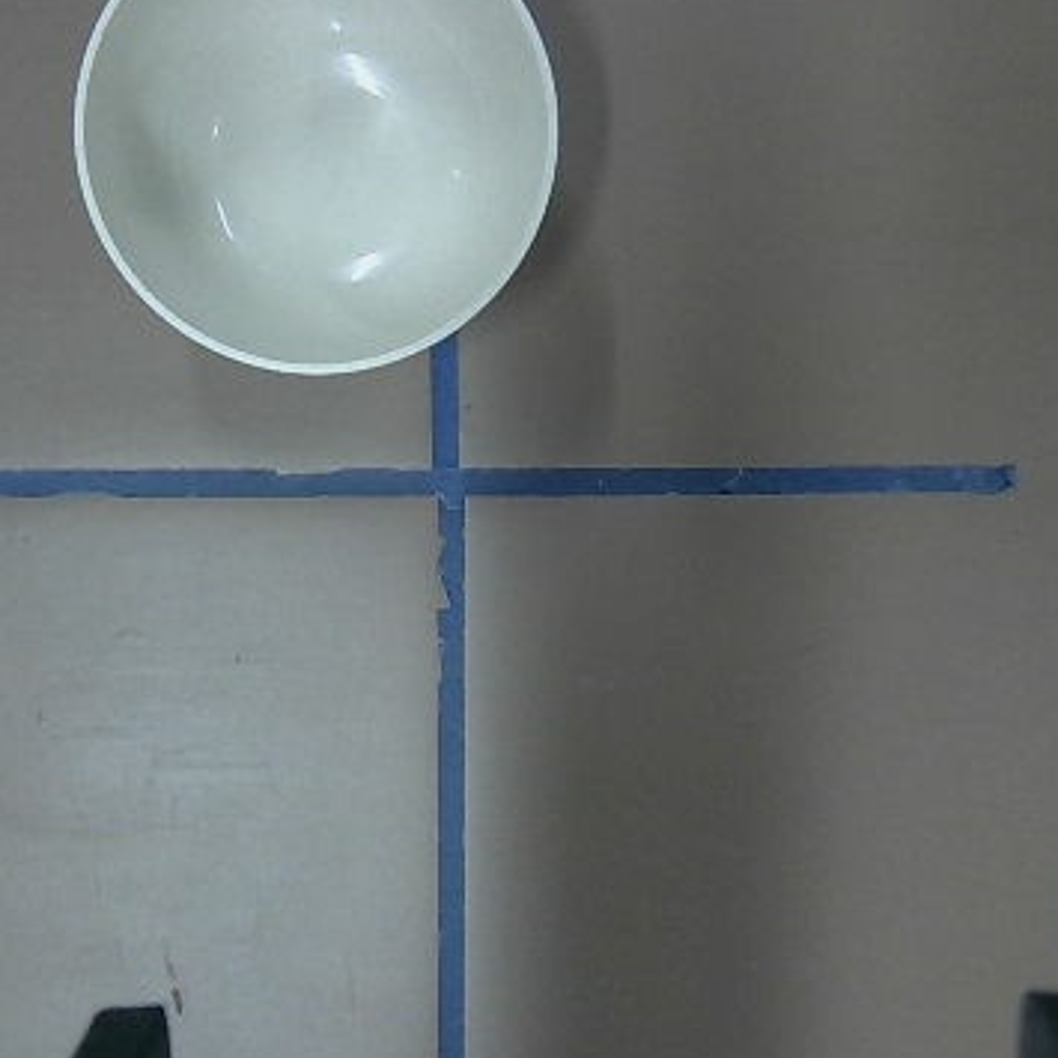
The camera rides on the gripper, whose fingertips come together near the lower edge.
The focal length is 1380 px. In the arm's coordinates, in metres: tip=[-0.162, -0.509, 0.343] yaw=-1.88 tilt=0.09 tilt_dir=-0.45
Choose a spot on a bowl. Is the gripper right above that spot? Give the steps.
Bowl: pixel (314, 102)
Going straight down, the gripper lands at: (509, 666)
Gap right in the picture: about -0.067 m
Gap up in the picture: about 0.205 m
Picture right, in the arm's axes = (cos(yaw), sin(yaw)) = (cos(-1.88), sin(-1.88)) = (-0.304, -0.953)
Picture up, in the arm's axes = (-sin(yaw), cos(yaw)) = (0.953, -0.304)
Move = gap right * picture right + gap up * picture up = -0.067 * (-0.304, -0.953) + 0.205 * (0.953, -0.304) = (0.216, 0.002) m
Target = tip + move = (-0.162, -0.509) + (0.216, 0.002) = (0.054, -0.507) m
Distance to move = sqrt(0.216^2 + 0.002^2) = 0.216 m
Lined up (within 0.02 m)? 0.216 >= 0.02, so no
